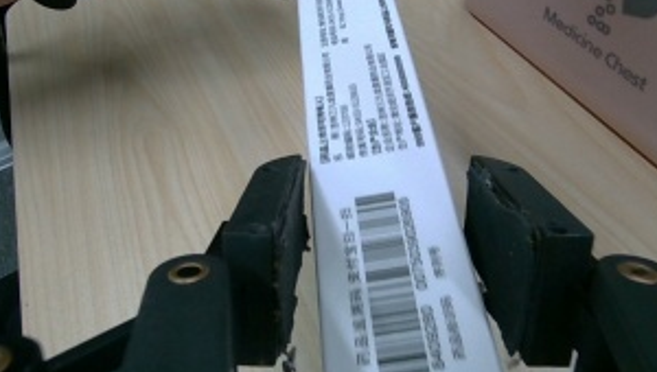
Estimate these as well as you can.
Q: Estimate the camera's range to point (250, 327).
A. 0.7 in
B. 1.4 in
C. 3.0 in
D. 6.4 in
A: C. 3.0 in
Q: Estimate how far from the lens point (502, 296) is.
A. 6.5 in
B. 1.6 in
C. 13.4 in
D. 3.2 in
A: D. 3.2 in
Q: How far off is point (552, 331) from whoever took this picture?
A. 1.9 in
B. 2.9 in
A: B. 2.9 in
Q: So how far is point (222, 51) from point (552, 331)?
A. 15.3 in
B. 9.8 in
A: B. 9.8 in
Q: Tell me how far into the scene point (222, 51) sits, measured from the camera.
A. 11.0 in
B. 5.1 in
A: A. 11.0 in
